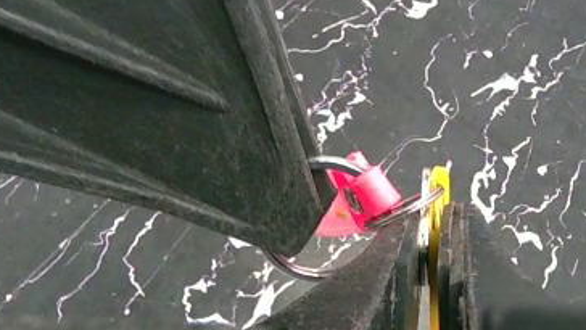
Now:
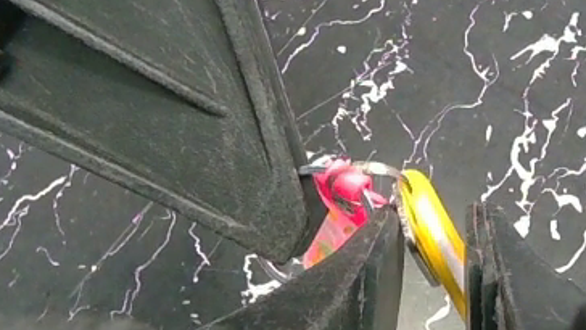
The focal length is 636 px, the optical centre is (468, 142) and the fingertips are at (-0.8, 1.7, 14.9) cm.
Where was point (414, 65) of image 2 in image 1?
[373, 96]
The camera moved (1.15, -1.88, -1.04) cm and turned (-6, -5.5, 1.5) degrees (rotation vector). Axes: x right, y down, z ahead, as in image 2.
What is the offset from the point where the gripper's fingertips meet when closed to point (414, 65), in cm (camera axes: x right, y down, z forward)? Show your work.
Match in image 1: (373, 96)
Lens distortion: small
With the camera's turn undone = (373, 96) rotated by (6, 5.5, -1.5) degrees = (432, 31)
Shift in y = 31 - 65 = -34 px
Pixels from centre = 31 - 142 = -111 px
Depth = (focal length · move down - pixels from centre · move ahead) / shift = (636 · (-1.88) - (-111) · (-1.04)) / (-34) = (-1195.68 - 115.44) / (-34) = -1311.12 / (-34) = 38.6 cm
Right of the camera = (x - centre x) · depth / focal length = (414 - 468) · 38.6 / 636 = -3.3 cm
Down from the camera = (y - centre y) · depth / focal length = (65 - 142) · 38.6 / 636 = -4.7 cm
From the fingertips = (right, down, depth) - fingertips = (-3.3, -4.7, 38.6) - (-0.8, 1.7, 14.9) = (-2.5, -6.4, 23.7) cm
Between the fingers? no
